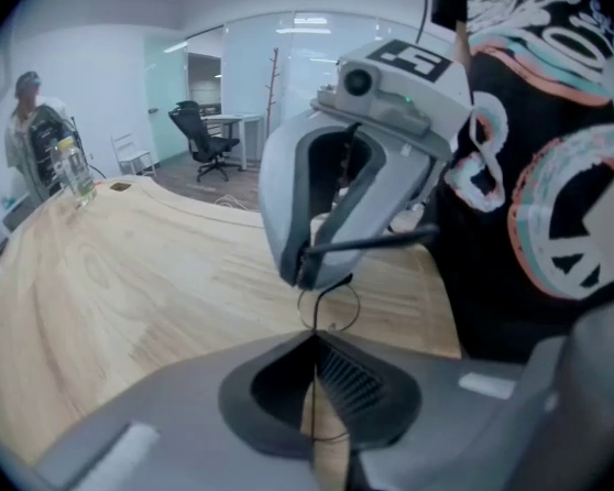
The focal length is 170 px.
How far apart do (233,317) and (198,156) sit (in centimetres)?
256.1

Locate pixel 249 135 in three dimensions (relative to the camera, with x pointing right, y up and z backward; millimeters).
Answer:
(-1005, 1908, -2525)

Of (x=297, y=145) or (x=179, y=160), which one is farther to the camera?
(x=179, y=160)

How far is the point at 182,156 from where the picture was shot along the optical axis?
2.92 m

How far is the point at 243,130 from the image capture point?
2.14 metres

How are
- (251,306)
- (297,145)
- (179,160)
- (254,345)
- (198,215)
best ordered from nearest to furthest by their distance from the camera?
(254,345) < (297,145) < (251,306) < (198,215) < (179,160)

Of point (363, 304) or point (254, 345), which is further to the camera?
point (363, 304)

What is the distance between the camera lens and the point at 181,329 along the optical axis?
9.6cm

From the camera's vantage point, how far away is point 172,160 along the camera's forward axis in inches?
107.56

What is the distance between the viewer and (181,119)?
1395 mm

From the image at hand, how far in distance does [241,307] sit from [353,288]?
96 millimetres

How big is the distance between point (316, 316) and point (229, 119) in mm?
2867

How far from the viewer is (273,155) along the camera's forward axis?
3.48 inches

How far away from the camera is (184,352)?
0.278 feet

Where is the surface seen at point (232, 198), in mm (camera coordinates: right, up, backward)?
(-879, 559, -1847)

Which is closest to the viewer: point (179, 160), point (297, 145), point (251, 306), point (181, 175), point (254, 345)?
point (254, 345)

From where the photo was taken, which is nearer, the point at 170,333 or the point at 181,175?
the point at 170,333

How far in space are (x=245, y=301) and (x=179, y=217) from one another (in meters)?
0.16

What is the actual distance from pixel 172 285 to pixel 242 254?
0.07m

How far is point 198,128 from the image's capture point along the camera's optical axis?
1.52m

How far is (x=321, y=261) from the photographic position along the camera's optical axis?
0.07 meters

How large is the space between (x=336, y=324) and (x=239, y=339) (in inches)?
2.82

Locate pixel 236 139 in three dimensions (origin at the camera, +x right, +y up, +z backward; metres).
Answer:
(-1.064, 1.597, -2.158)
